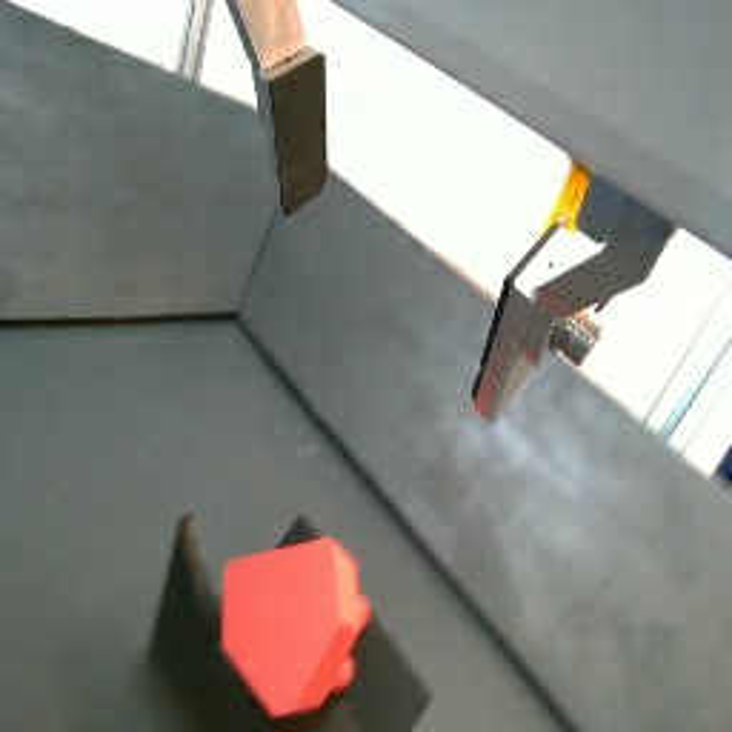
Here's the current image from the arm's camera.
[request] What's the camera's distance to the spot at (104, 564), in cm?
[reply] 26.5
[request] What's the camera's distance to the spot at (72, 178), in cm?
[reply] 40.3
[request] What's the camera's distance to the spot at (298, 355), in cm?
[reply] 49.6
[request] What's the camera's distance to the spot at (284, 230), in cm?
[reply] 57.3
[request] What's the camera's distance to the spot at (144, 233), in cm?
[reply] 45.0
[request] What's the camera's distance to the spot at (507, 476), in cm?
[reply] 40.6
